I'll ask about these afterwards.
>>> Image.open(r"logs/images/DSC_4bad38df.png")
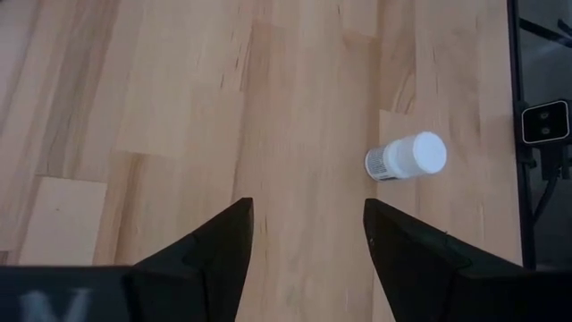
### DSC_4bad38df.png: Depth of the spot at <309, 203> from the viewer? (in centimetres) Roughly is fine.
26

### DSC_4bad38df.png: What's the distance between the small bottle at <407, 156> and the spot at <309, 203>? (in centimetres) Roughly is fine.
9

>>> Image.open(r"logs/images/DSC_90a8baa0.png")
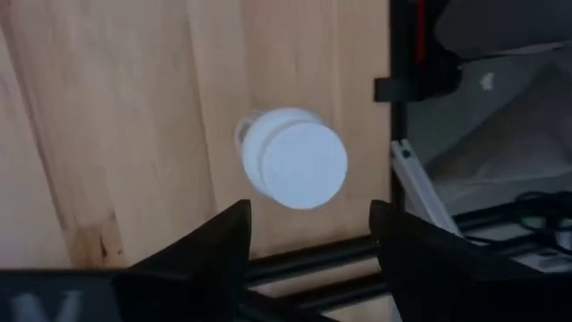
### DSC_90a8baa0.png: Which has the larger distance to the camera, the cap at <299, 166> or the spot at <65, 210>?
spot at <65, 210>

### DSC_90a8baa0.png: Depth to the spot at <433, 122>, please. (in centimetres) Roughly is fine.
34

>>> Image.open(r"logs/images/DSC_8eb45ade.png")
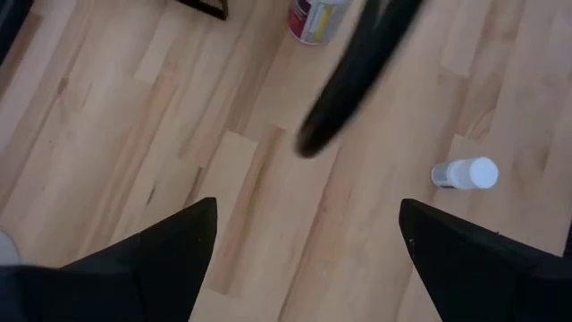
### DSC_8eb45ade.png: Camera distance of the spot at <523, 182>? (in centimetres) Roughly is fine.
38

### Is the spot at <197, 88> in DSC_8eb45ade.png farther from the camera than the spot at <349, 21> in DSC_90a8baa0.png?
Yep.

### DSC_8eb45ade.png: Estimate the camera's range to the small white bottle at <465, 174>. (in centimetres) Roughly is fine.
31

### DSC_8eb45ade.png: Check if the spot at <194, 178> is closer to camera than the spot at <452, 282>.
Nope.

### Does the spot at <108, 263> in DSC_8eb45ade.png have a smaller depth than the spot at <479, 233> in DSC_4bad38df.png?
Yep.

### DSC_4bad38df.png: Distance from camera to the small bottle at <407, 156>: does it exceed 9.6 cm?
Yep.

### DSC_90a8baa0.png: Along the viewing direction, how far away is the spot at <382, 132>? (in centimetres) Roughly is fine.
32

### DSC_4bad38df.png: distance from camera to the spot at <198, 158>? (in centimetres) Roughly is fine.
24

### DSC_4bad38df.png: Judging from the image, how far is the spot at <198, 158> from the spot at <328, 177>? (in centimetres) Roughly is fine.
12

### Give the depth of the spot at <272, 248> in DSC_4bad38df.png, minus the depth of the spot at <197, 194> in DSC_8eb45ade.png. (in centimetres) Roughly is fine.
-9

